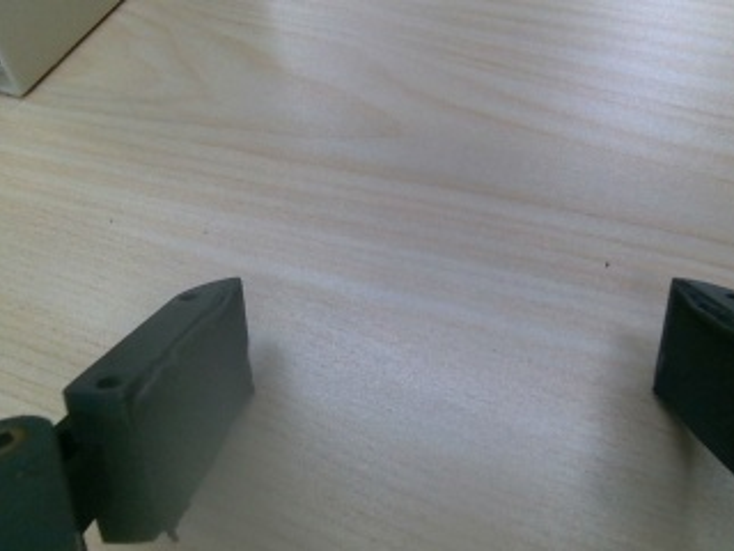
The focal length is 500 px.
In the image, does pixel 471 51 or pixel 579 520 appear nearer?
pixel 579 520

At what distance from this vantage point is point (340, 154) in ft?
0.43

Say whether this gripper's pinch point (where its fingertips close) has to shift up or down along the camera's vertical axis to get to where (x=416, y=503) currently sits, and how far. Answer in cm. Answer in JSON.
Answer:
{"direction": "down", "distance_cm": 3.5}

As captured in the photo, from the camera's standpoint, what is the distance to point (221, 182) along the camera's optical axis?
5.03 inches

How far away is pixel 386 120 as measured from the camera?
136 mm

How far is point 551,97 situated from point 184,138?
3.96 inches

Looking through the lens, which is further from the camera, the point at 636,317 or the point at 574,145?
the point at 574,145

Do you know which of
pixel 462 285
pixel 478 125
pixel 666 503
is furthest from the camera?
pixel 478 125

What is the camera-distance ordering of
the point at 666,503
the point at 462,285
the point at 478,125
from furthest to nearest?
the point at 478,125 > the point at 462,285 > the point at 666,503

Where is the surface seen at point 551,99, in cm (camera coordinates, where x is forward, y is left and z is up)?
(13.6, -5.2, 4.9)

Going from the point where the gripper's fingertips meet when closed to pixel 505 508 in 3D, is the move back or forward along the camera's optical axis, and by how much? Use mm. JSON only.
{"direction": "back", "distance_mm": 24}

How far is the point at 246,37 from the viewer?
15.6 cm

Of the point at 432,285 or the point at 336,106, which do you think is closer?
the point at 432,285

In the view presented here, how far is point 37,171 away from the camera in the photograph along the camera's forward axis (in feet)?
0.43

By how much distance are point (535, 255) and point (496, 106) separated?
0.161 ft

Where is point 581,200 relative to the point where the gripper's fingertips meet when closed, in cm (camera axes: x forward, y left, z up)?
(0.7, -3.4, 2.5)

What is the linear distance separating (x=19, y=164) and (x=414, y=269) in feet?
0.34

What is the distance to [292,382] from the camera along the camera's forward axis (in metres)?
0.10

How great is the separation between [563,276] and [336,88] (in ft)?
0.27

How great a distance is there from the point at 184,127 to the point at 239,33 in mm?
42

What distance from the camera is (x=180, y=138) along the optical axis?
5.34 inches

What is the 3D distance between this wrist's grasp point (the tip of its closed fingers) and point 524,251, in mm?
21

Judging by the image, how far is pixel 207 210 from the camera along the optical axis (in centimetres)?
12.4

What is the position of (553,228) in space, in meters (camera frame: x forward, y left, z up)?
(0.115, -0.044, 0.011)

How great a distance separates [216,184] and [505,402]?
8.6 cm

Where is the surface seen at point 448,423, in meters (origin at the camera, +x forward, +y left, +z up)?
(0.095, -0.016, -0.029)

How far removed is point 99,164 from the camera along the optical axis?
132mm
